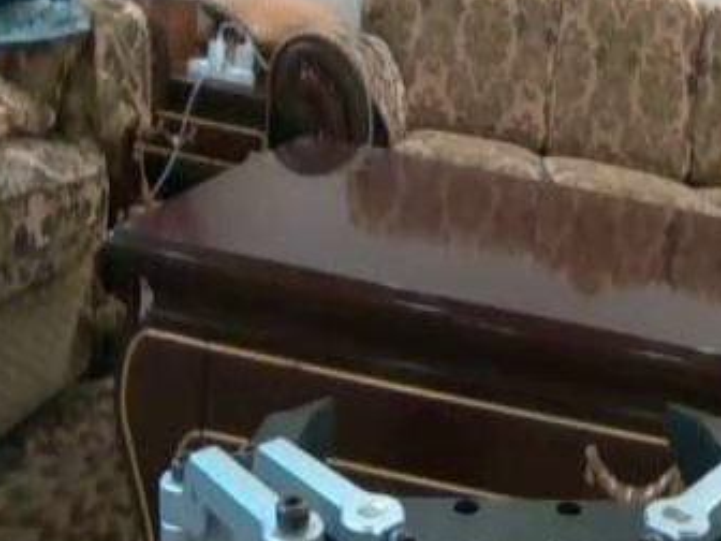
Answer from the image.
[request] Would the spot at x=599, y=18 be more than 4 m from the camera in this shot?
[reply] no
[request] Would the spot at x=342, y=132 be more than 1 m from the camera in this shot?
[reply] yes
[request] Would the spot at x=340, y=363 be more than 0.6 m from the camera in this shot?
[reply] yes
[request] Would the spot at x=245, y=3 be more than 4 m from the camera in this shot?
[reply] no
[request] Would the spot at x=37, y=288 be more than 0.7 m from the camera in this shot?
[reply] yes
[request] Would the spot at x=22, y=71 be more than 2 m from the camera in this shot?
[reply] no
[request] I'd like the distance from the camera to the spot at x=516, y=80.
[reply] 2.46 m
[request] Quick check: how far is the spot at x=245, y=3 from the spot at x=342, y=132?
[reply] 0.70 m
